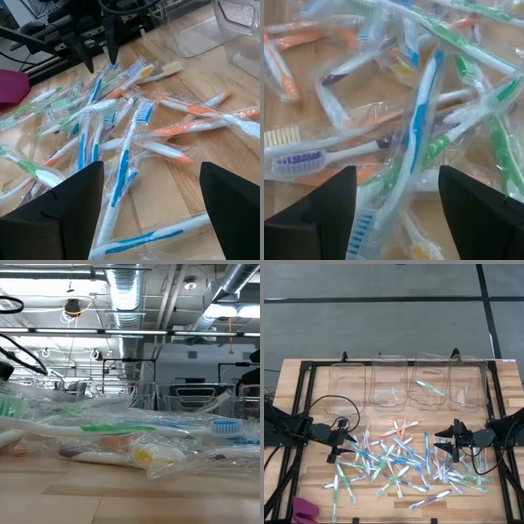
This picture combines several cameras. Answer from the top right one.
Q: How far across, left or right, is the blue-striped toothbrush at 411,139 from the jaws?
A: Right: 0.9 centimeters
Q: How far forward, along the gripper's axis, is the blue-striped toothbrush at 411,139 from the tips of the jaws?
A: 3.5 centimeters
